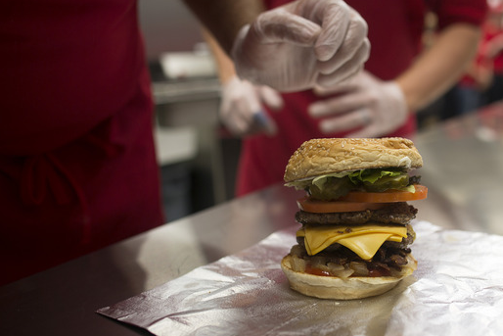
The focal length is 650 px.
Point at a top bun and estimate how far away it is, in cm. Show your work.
Position in the image: (349, 156)
Edges: (289, 162), (417, 150)
Span in pixels = √((417 - 289)² + (162 - 150)²) = 129 px
True span ≈ 10.1 cm
Distance from the camera = focal length × true span / span in pixels = 650 × 10.1 / 129 = 50.9 cm
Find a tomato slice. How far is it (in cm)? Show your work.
Position in the image: (388, 195)
Edges: (339, 199), (428, 191)
Span in pixels = √((428 - 339)² + (199 - 191)²) = 89 px
True span ≈ 7.1 cm
Distance from the camera = focal length × true span / span in pixels = 650 × 7.1 / 89 = 51.9 cm
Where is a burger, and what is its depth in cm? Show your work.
Position in the image: (353, 216)
Edges: (336, 297), (369, 138)
Span in pixels = √((369 - 336)² + (297 - 138)²) = 162 px
True span ≈ 12.8 cm
Distance from the camera = focal length × true span / span in pixels = 650 × 12.8 / 162 = 51.4 cm
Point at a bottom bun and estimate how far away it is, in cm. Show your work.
Position in the image: (342, 283)
Edges: (289, 283), (415, 269)
Span in pixels = √((415 - 289)² + (283 - 269)²) = 127 px
True span ≈ 9.7 cm
Distance from the camera = focal length × true span / span in pixels = 650 × 9.7 / 127 = 49.6 cm
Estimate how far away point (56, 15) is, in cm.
55.7
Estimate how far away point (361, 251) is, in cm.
49.5
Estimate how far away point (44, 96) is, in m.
0.571
